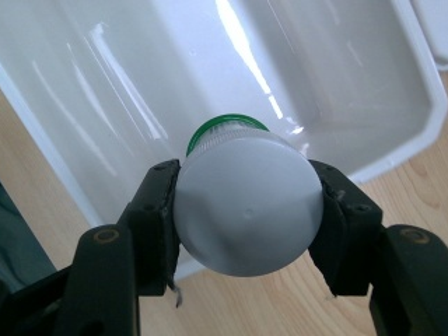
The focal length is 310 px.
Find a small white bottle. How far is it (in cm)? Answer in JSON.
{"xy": [248, 200], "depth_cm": 8.2}
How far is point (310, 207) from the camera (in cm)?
8.3
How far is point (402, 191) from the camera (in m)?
0.277
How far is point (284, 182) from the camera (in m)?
0.082
